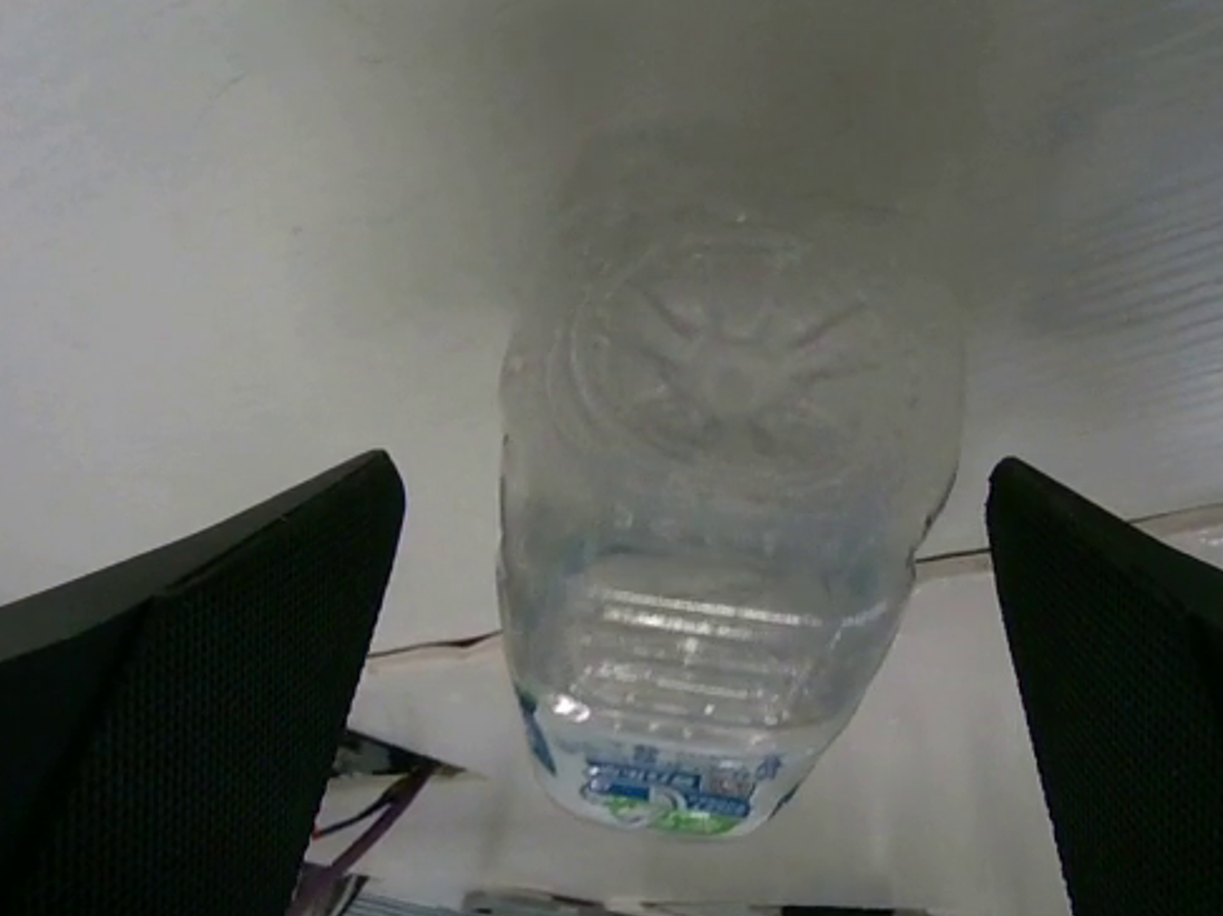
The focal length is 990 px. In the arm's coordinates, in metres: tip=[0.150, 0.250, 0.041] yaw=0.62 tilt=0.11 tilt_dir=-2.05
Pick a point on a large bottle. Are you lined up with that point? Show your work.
Large bottle: at (731, 388)
Where the gripper would land: (693, 476)
Offset right in the image ≈ 0.006 m
Offset up in the image ≈ 0.025 m
Image right, in the arm's axes = (cos(yaw), sin(yaw)) = (cos(0.62), sin(0.62)) = (0.814, 0.581)
Image up, in the arm's axes = (-sin(yaw), cos(yaw)) = (-0.581, 0.814)
Move = offset right × image right + offset up × image up = 0.006 × (0.814, 0.581) + 0.025 × (-0.581, 0.814) = (-0.010, 0.024) m
Target = tip + move = (0.150, 0.250) + (-0.010, 0.024) = (0.140, 0.274) m
Length of the move = √((-0.010)² + 0.024²) = 0.026 m
Lined up (within 0.02 m)? 0.026 ≥ 0.02, so no
